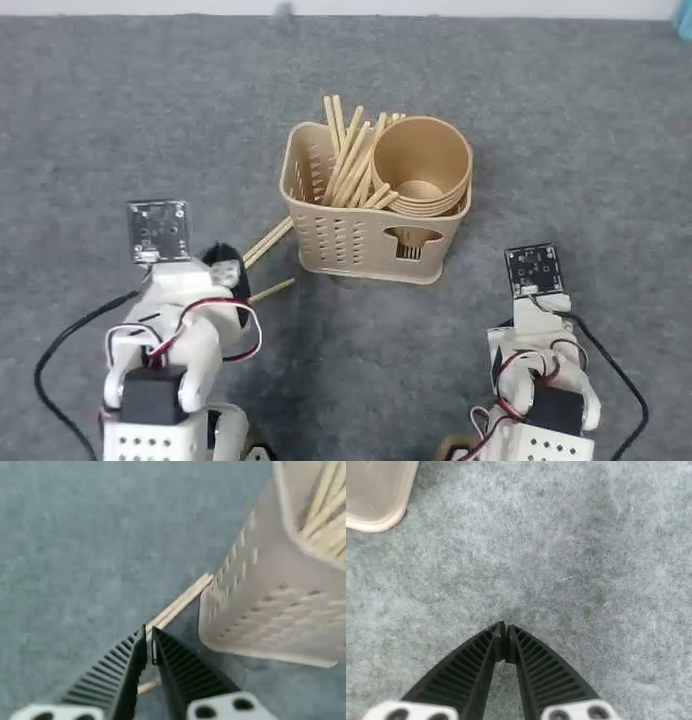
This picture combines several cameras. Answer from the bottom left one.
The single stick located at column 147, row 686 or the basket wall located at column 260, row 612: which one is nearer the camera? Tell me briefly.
The basket wall, it seems.
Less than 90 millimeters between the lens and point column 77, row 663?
No
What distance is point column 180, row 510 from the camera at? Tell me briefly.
Around 314 millimeters.
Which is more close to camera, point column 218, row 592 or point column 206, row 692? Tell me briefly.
Closer: point column 206, row 692
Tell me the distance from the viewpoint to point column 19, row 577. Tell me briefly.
Roughly 242 millimeters.
